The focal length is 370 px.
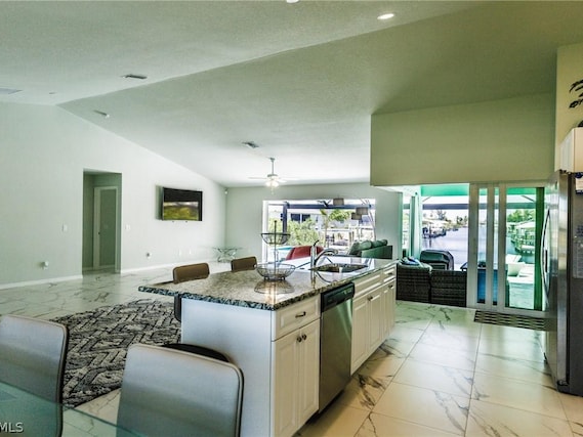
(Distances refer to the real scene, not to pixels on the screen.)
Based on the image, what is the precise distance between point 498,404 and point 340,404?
111cm

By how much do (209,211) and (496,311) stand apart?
770cm

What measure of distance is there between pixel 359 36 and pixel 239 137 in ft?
12.5

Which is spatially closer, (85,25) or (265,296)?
(265,296)

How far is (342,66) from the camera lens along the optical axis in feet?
13.7

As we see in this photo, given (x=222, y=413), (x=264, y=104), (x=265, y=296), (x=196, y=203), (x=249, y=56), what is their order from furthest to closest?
(x=196, y=203) → (x=264, y=104) → (x=249, y=56) → (x=265, y=296) → (x=222, y=413)

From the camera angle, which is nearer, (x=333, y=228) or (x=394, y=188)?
(x=394, y=188)

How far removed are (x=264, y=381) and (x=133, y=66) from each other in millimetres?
3803

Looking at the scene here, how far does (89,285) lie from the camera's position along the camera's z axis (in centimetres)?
648

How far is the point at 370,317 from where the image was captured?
313cm

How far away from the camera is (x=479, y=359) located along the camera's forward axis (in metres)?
3.46

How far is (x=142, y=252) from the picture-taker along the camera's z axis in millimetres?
8427

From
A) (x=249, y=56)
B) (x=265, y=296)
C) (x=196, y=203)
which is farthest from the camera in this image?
(x=196, y=203)

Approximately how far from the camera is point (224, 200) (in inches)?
448

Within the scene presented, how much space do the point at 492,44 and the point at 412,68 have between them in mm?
802

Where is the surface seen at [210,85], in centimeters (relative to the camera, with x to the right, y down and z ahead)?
(-112, -185, 502)

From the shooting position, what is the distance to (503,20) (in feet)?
10.3

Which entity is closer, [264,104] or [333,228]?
[264,104]

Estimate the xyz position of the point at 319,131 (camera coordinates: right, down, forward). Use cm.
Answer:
(48, -151, 636)

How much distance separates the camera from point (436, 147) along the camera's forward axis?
5.21m

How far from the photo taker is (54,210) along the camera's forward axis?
6.59m

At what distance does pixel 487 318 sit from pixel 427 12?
3850 millimetres

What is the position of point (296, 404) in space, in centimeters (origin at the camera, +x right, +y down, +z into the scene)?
(3, 102, 201)
